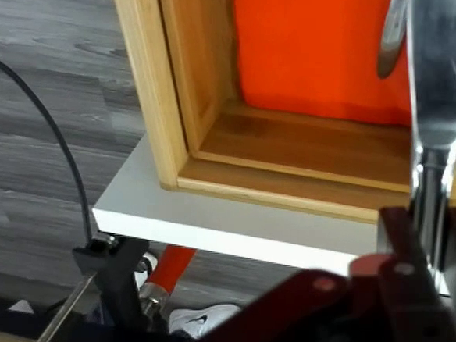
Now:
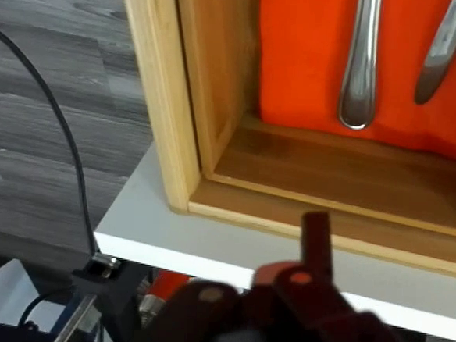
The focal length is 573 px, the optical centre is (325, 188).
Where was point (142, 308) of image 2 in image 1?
[141, 293]
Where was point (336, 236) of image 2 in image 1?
[314, 201]
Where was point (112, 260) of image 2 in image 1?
[111, 238]
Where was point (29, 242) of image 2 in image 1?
[36, 283]
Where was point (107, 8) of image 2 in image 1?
[106, 47]
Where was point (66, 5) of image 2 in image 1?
[68, 46]
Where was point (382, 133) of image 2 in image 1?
[352, 110]
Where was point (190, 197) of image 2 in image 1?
[179, 173]
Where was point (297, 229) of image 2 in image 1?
[278, 197]
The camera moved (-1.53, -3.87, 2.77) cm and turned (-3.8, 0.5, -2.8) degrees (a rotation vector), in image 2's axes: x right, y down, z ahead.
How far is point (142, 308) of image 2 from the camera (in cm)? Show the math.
Match in image 1: (141, 293)
Lens distortion: small
Corrected for the turn = (141, 293) rotated by (3.8, -0.5, 2.8) degrees = (133, 245)
Shift in y = 245 - 308 = -63 px
Pixels from centre = 245 - 188 = 57 px
Depth = (focal length * move down - pixels from centre * move ahead) / shift = (573 * (-3.87) - 57 * 2.77) / (-63) = (-2217.51 - 157.89) / (-63) = -2375.4 / (-63) = 37.7 cm
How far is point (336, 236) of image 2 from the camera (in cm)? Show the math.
Match in image 1: (314, 201)
Lens distortion: small
Corrected for the turn = (314, 201) rotated by (3.8, -0.5, 2.8) degrees = (309, 162)
Shift in y = 162 - 236 = -74 px
Pixels from centre = 162 - 188 = -26 px
Depth = (focal length * move down - pixels from centre * move ahead) / shift = (573 * (-3.87) - (-26) * 2.77) / (-74) = (-2217.51 - (-72.02)) / (-74) = -2145.49 / (-74) = 29.0 cm
